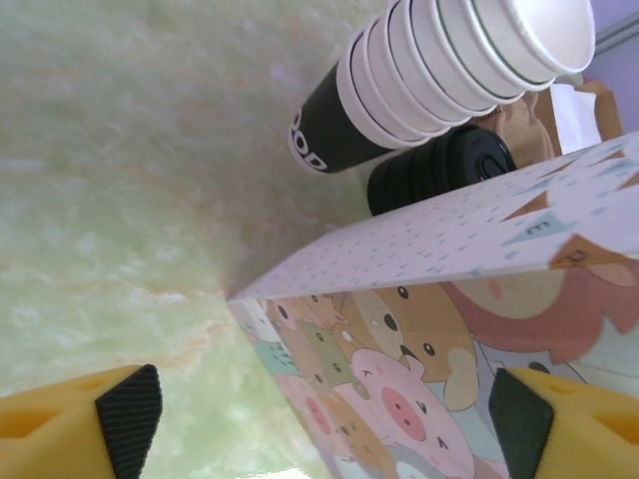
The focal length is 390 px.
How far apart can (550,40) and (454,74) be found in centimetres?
4.4

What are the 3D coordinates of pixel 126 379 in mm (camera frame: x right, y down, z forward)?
(-40, 29, 80)

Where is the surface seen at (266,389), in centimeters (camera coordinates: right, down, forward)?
(-4.1, 11.4, 29.7)

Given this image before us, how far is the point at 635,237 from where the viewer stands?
0.083 m

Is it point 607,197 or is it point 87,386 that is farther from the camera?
point 607,197

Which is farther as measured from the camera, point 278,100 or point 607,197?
point 278,100

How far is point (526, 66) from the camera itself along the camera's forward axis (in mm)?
186

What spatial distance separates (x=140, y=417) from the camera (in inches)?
3.35

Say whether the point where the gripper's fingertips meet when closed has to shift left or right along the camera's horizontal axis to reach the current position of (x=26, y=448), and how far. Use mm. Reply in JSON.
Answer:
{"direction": "left", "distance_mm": 43}

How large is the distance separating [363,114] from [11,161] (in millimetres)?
221

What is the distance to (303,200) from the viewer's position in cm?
34.6

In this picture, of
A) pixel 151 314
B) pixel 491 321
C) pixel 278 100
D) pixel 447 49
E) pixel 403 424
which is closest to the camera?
pixel 491 321

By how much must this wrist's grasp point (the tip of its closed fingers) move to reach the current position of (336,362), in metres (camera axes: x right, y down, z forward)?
(0.008, 0.034, 0.106)

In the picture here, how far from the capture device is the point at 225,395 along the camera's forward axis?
280 mm

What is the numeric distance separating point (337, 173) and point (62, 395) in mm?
302

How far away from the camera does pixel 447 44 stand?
19.4cm

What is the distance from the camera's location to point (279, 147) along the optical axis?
0.343 m

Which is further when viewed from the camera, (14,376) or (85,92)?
(85,92)

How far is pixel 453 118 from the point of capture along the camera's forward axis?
237 mm

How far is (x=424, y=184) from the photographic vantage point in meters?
0.322

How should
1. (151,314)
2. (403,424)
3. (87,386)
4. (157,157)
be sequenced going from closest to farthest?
1. (87,386)
2. (403,424)
3. (151,314)
4. (157,157)

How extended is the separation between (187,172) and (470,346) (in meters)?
0.244

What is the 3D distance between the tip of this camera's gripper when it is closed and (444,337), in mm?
51

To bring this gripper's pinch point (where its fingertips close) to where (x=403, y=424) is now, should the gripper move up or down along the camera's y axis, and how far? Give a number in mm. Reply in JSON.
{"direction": "down", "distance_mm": 53}

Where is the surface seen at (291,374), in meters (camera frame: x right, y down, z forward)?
(-0.019, 0.092, 0.265)

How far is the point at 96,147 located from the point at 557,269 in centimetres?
28.0

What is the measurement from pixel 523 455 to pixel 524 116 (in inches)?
17.42
